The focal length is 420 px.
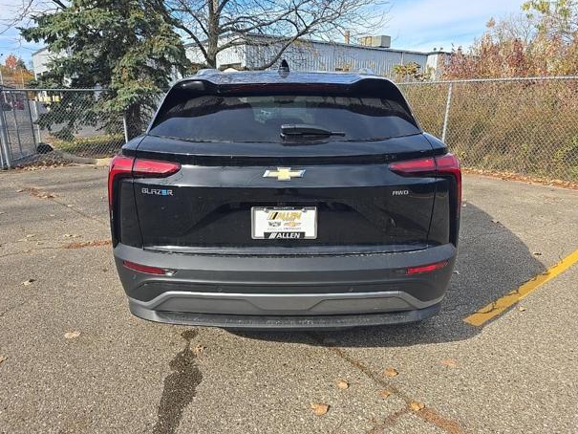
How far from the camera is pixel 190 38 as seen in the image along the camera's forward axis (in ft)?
48.0

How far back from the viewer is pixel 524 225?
5.82m

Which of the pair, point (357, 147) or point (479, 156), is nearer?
point (357, 147)

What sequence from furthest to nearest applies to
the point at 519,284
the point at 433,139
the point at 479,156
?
the point at 479,156
the point at 519,284
the point at 433,139

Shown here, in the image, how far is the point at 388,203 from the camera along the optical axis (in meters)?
2.25

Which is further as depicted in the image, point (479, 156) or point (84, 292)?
point (479, 156)

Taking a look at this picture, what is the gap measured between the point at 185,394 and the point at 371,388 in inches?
42.4

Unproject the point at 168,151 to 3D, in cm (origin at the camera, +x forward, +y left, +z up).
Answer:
(224, 65, 35)

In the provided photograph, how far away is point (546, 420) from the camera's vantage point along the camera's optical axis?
87.0 inches

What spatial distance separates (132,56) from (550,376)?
11.4m

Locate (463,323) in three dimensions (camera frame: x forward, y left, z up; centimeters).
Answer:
(317, -133, -81)

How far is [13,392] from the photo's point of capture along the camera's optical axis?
239cm

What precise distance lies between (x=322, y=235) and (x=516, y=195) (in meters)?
6.69

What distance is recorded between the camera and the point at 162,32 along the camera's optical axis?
438 inches

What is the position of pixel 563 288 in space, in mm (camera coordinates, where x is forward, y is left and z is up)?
(3815, -2488, -646)

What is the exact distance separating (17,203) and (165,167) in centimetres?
611

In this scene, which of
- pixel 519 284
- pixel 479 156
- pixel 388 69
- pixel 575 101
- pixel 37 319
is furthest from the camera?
pixel 388 69

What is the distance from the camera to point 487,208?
21.9ft

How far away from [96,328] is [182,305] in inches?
46.5

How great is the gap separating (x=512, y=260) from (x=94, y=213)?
5.71 meters

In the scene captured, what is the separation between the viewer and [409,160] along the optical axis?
2276 millimetres

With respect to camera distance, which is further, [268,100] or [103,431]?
[268,100]

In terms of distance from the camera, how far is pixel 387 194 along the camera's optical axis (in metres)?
2.24
